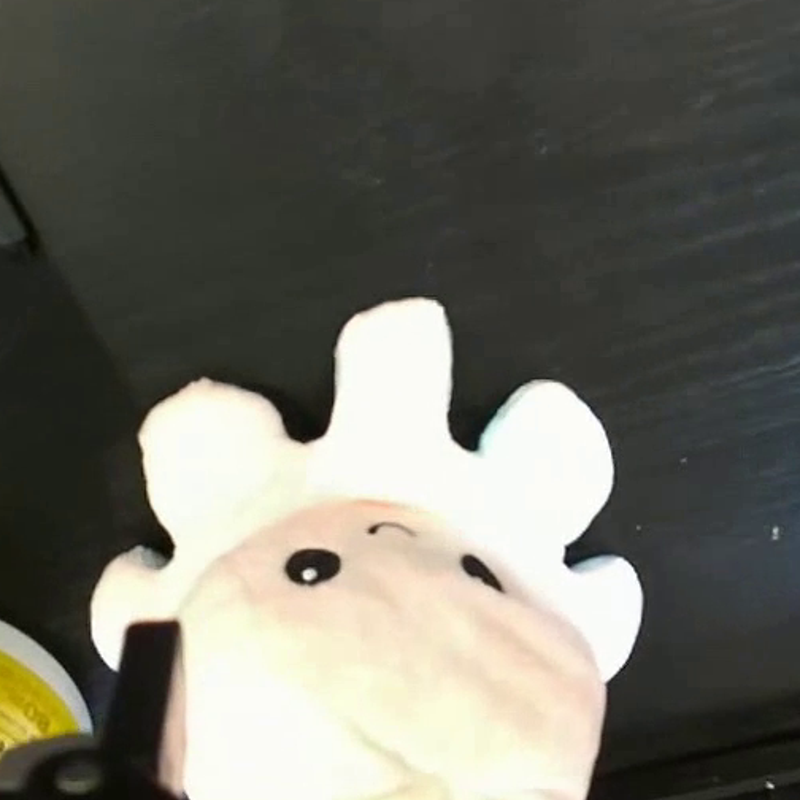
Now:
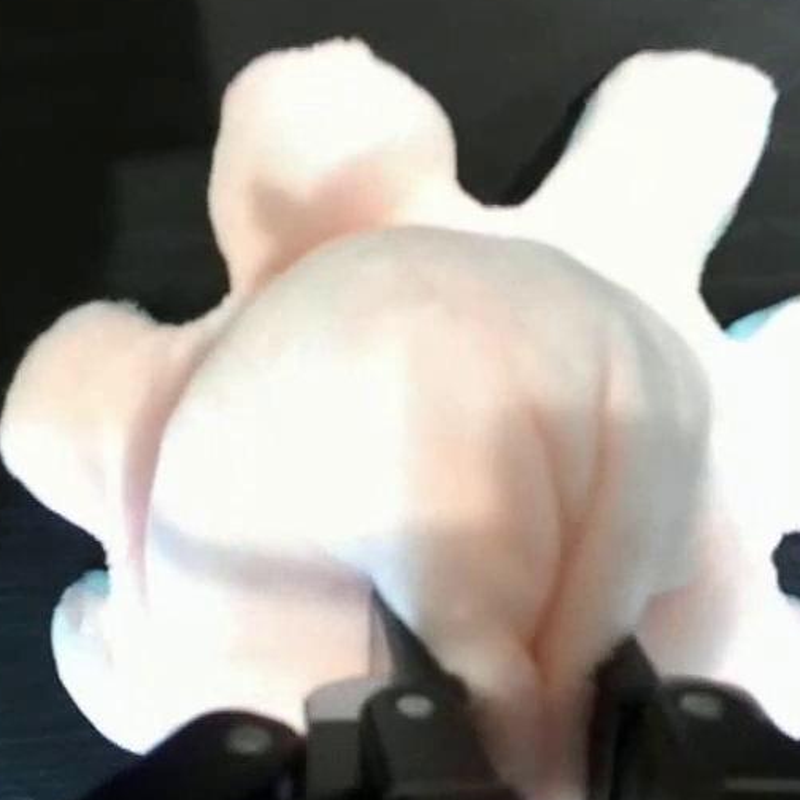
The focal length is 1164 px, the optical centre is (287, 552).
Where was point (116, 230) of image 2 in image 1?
[107, 493]
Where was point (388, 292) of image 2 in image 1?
[259, 559]
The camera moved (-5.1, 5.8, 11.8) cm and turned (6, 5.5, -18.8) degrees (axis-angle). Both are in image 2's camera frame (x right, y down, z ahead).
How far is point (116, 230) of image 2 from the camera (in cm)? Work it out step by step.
Match in image 1: (107, 493)
Lens distortion: small
Corrected for the turn = (107, 493) rotated by (-6, -5.5, 18.8) degrees = (2, 539)
Disparity in y = 539 - 230 = 309 px
Pixels from centre = 539 - 552 = -13 px
Depth = (focal length * move down - pixels from centre * move ahead) / disparity = (1164 * 5.8 - (-13) * 11.8) / 309 = (6751.2 - (-153.4)) / 309 = 6904.6 / 309 = 22.3 cm
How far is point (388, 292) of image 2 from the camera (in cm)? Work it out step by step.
Match in image 1: (259, 559)
Lens distortion: small
Corrected for the turn = (259, 559) rotated by (-6, -5.5, 18.8) degrees = (127, 652)
Disparity in y = 652 - 292 = 360 px
Pixels from centre = 652 - 552 = 100 px
Depth = (focal length * move down - pixels from centre * move ahead) / disparity = (1164 * 5.8 - 100 * 11.8) / 360 = (6751.2 - 1180) / 360 = 5571.2 / 360 = 15.5 cm
